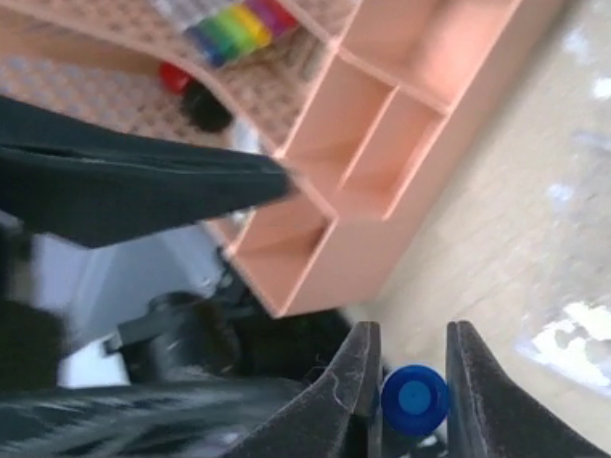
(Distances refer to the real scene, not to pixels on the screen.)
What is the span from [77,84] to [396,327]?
31.5 centimetres

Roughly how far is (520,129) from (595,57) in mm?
63

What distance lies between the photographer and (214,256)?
2.062 feet

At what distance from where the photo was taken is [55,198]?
190 millimetres

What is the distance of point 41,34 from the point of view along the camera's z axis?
58.2 centimetres

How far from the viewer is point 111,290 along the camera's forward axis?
30.67 inches

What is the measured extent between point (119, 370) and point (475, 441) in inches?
16.16

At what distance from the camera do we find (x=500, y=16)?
1.321 ft

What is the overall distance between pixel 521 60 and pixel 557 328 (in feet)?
0.544

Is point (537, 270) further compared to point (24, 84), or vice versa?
point (24, 84)

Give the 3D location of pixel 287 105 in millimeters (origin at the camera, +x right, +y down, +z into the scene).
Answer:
(-11, -91, 530)

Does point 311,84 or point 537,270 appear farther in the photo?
point 311,84

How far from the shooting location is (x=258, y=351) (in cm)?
51.8

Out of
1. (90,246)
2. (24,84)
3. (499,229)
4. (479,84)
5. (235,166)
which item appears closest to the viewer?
(235,166)

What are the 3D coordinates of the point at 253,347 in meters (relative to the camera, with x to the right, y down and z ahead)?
(-0.036, 0.087, 0.517)

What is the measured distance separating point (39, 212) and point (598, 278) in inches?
12.07

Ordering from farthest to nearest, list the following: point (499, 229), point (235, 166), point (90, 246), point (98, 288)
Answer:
point (98, 288) > point (499, 229) > point (90, 246) > point (235, 166)

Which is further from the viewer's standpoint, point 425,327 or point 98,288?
point 98,288

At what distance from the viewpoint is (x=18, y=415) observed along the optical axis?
0.152 metres

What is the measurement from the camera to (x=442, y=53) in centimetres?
43.4

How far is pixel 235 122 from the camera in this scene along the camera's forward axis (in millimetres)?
574

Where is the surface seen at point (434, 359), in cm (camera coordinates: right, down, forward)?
(9.1, 9.1, 47.8)

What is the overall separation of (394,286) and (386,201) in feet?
0.227
